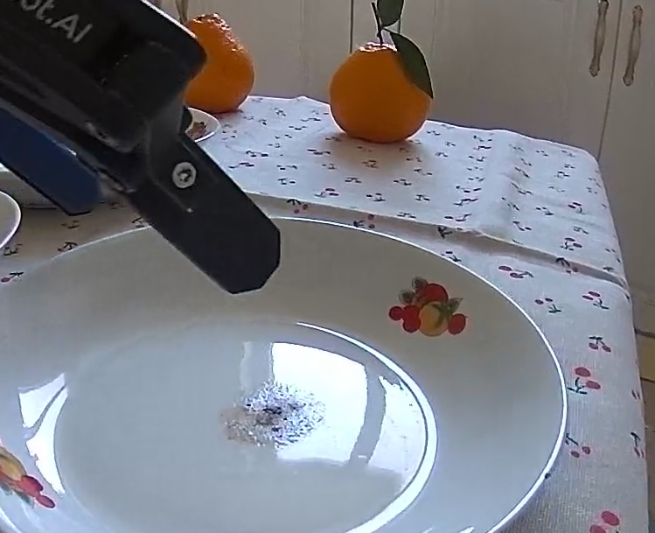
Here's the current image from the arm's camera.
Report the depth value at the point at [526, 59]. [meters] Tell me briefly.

Roughly 1.073m from the viewpoint.

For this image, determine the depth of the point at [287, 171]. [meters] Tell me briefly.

Close to 0.439m.

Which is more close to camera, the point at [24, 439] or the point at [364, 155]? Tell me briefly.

The point at [24, 439] is in front.

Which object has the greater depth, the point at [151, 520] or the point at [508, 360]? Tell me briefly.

The more distant is the point at [508, 360].

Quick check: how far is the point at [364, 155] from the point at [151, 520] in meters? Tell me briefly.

I'd say 0.375m.

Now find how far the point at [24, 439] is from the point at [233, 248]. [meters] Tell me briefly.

About 0.088m apart.

